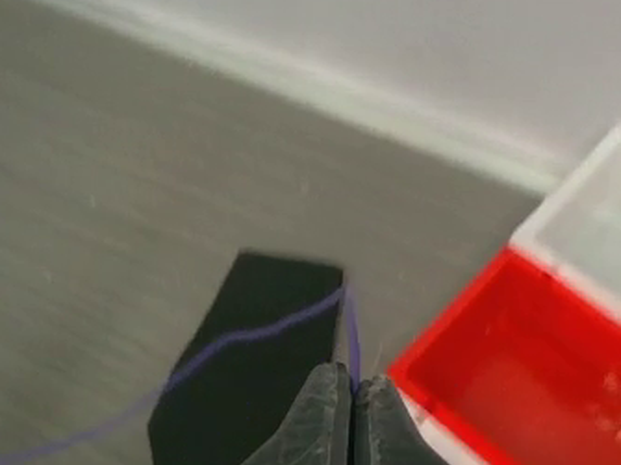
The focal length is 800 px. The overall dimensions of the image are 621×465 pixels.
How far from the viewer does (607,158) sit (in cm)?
52.7

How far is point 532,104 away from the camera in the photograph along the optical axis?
588mm

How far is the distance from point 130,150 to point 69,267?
4.50 inches

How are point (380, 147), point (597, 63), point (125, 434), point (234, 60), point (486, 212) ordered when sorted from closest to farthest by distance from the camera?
point (597, 63) → point (125, 434) → point (486, 212) → point (380, 147) → point (234, 60)

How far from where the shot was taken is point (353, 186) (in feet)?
2.10

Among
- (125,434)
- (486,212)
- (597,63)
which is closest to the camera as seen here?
(597,63)

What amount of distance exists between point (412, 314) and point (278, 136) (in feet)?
0.65

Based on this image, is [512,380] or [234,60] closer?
[512,380]

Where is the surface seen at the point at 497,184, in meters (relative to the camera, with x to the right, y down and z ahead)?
(0.147, -0.037, 0.621)

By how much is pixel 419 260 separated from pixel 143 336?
0.21 m

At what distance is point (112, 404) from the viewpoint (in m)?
0.58

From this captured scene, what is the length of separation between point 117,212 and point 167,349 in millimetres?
133

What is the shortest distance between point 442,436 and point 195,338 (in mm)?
216

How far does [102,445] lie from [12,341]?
116 mm

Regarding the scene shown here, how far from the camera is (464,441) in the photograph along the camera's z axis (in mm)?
446

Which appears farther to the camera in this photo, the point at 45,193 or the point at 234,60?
the point at 234,60

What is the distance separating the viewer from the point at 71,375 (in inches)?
23.35

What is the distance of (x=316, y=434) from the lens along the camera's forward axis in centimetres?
10.6

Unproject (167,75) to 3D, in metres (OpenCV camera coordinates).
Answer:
(-0.123, -0.137, 0.729)

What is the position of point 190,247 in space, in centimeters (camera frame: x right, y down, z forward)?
(-9.2, 1.3, 63.4)

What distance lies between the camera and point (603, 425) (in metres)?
0.51

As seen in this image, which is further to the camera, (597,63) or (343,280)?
(343,280)

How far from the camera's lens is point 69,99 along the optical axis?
731 mm
